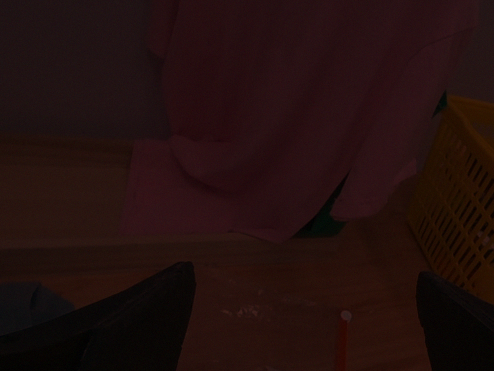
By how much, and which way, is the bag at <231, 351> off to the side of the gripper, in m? left: 0.090 m
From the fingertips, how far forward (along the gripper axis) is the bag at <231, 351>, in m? 0.096 m
